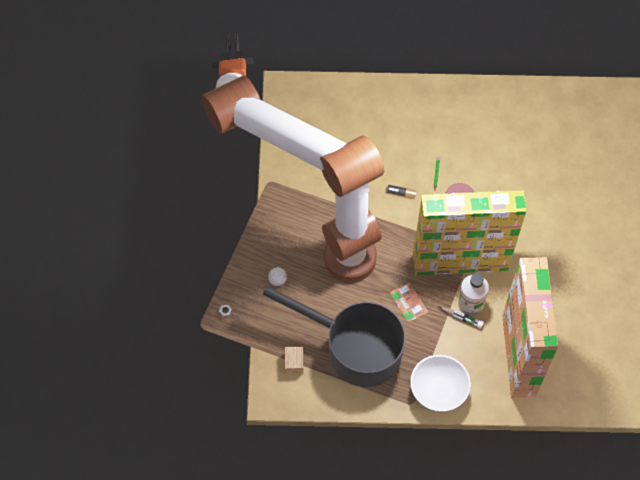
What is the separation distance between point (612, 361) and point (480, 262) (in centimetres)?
37.2

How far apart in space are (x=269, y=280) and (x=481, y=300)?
490mm

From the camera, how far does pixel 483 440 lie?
3.510 meters

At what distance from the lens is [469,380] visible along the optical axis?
9.206ft

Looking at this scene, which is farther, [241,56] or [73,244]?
[73,244]

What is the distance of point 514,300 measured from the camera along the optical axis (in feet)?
9.030

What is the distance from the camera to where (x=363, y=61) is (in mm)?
4095

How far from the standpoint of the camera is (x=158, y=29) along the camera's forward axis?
4.151 m

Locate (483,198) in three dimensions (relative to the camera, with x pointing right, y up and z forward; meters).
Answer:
(0.352, 0.089, 2.731)

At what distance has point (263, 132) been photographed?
2.693m

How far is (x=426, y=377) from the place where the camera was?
9.343 ft

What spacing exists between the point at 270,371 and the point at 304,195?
46.2 centimetres

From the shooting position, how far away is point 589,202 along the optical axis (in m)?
3.064

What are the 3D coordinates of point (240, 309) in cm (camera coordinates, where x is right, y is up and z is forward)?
(-18.4, -16.1, 293.1)

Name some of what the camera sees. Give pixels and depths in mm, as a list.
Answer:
- ball (277, 276): 2924 mm
- marker (463, 317): 2905 mm

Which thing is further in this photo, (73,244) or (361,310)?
(73,244)

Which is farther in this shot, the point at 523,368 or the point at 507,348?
the point at 507,348

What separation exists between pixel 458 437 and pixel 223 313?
93.5 centimetres
